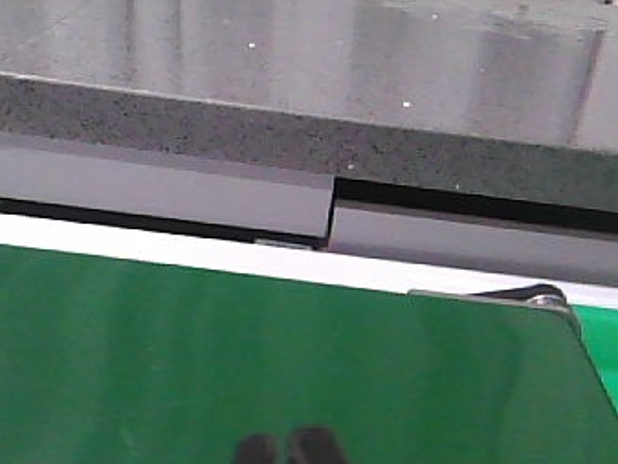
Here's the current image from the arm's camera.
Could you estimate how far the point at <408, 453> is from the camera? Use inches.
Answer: 12.1
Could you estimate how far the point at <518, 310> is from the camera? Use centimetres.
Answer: 41.1
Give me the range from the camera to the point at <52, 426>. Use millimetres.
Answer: 295
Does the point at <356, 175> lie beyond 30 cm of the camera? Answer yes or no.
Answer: Yes.
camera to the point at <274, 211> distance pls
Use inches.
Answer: 23.7
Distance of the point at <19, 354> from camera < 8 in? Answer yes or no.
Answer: No.
